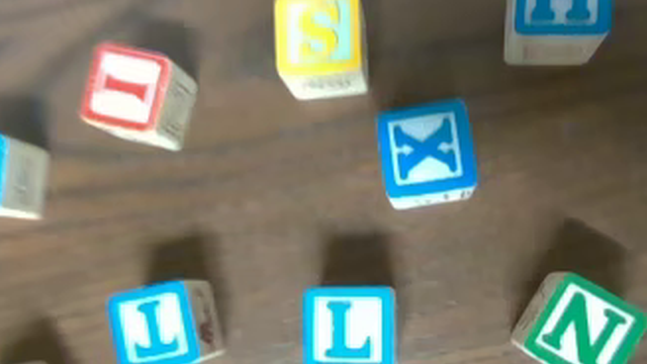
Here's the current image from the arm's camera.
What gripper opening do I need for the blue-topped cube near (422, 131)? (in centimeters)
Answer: 3
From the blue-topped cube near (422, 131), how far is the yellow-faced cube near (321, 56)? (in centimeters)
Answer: 4
